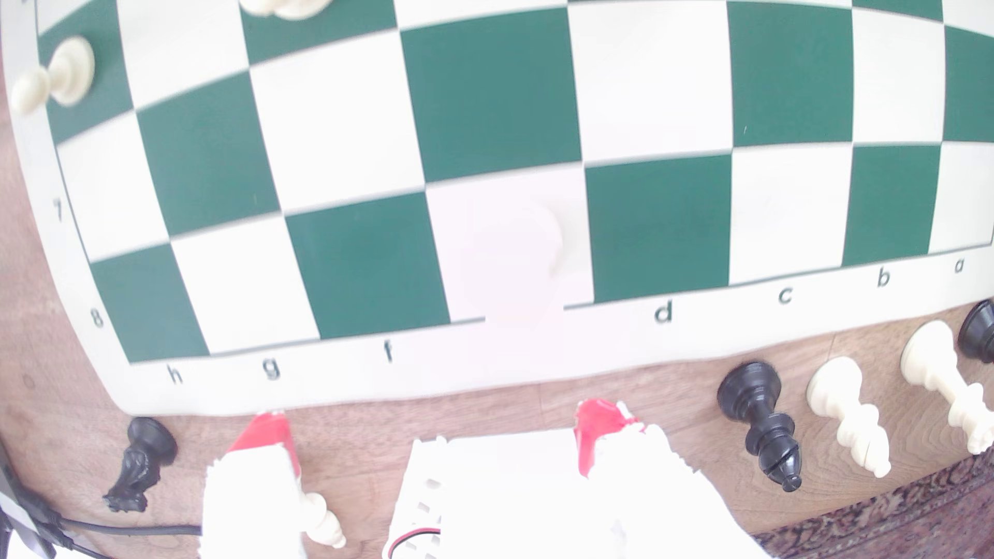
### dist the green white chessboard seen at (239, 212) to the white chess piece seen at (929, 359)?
213 mm

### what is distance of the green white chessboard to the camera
145 mm

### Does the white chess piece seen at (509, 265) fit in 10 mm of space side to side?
No

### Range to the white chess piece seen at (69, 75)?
110 mm

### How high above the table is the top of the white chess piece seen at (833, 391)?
40 mm

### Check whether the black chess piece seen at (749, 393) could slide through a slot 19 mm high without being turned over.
No

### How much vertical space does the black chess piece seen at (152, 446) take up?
35 mm

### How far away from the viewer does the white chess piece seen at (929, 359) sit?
171 mm

